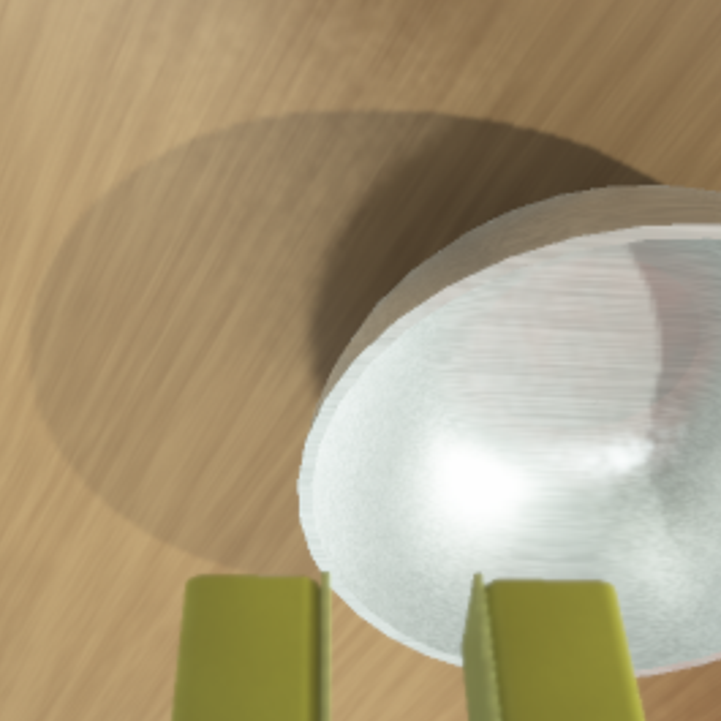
The depth of the bowl at (632, 423) is 12 inches.
The depth of point (371, 559) is 11 inches.
The depth of point (31, 39) is 10 inches.
The depth of point (4, 708) is 16 inches.
